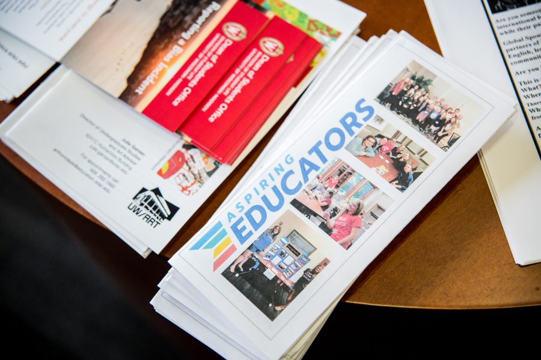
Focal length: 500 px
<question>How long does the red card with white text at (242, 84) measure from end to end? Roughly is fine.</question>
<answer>105 millimetres</answer>
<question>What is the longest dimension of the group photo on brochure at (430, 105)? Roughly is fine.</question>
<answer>58 millimetres</answer>
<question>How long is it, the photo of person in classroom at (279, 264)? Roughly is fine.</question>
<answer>60 millimetres</answer>
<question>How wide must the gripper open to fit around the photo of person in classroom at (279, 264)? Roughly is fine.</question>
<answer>43 millimetres</answer>
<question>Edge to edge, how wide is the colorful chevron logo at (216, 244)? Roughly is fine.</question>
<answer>26 millimetres</answer>
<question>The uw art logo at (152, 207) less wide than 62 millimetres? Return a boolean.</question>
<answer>true</answer>
